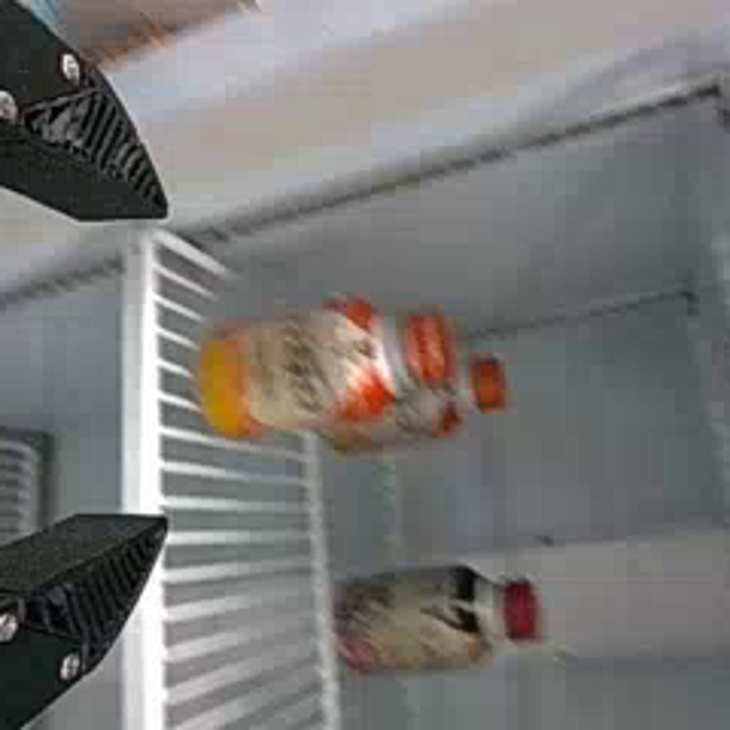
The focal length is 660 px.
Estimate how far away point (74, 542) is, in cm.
14.4
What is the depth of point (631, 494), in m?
0.540
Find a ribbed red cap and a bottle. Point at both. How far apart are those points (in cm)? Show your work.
Ribbed red cap: at (518, 591), depth ~ 40.7 cm
Bottle: at (421, 618), depth ~ 40.4 cm
Gap across the image ~ 6.2 cm
Depth gap = 40.7 - 40.4 = 0.3 cm
Distance = sqrt(gap across the image**2 + depth gap**2) = sqrt(6.2**2 + 0.3**2) = 6.2 cm
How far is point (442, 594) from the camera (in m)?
0.405
